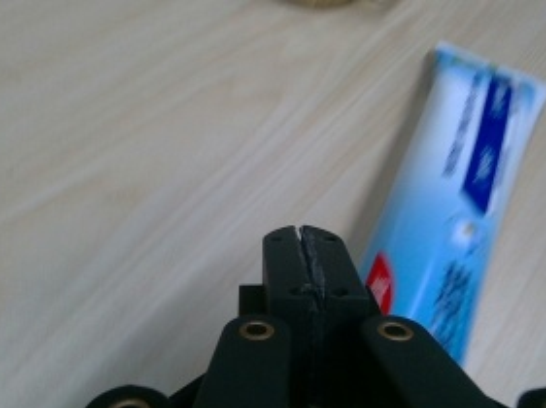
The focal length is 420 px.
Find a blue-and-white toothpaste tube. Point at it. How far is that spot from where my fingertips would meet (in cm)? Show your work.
Where the fingertips would meet: pixel (298, 261), depth ≈ 11.4 cm
Blue-and-white toothpaste tube: pixel (432, 239), depth ≈ 15.5 cm
Forward = object depth − fingertip depth = 15.5 − 11.4 = 4.1 cm
Right of the fingertips ≈ 5.3 cm
Down from the fingertips ≈ -0.5 cm
Total distance = √(forward² + right² + down²) = √(4.1² + 5.3² + (-0.5)²) = 6.7 cm
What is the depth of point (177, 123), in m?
0.18
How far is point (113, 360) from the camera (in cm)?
13.2
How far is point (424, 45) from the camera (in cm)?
22.4
